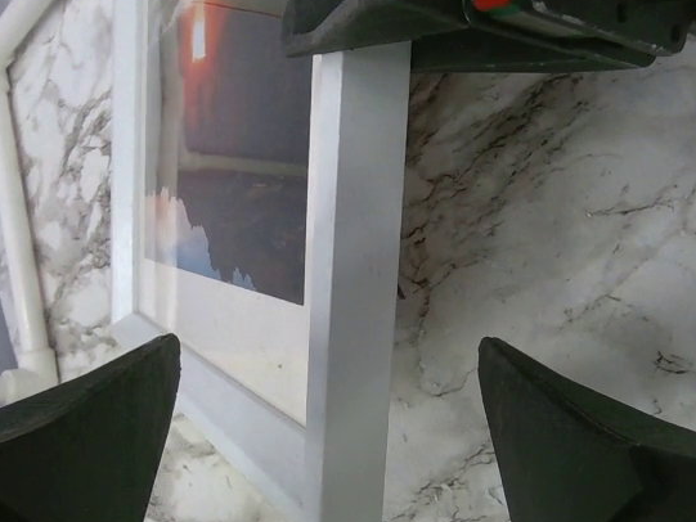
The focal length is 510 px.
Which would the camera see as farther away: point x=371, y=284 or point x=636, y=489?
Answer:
point x=371, y=284
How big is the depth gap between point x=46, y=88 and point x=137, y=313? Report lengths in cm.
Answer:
16.6 cm
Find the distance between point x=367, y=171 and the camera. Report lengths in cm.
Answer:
14.8 cm
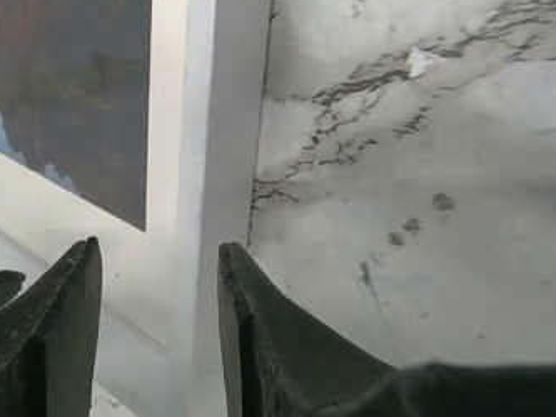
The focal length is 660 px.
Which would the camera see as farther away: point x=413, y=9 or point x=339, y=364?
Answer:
point x=413, y=9
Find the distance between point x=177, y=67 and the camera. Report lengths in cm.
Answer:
22.1 cm
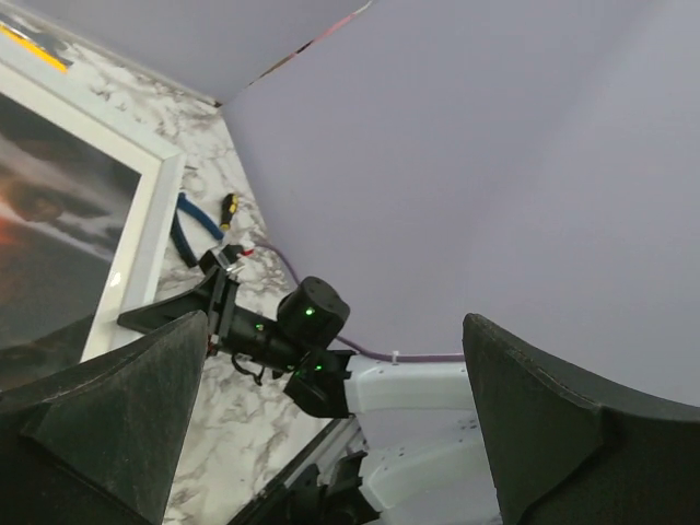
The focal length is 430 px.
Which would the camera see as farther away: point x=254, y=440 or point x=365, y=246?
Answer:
point x=365, y=246
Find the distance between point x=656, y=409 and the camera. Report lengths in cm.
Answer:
6.6 cm
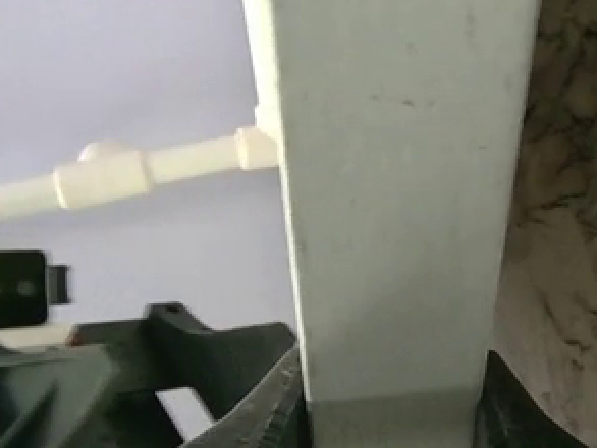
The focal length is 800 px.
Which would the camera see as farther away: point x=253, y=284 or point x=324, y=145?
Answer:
point x=253, y=284
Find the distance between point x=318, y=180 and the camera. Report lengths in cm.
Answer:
9.1 cm
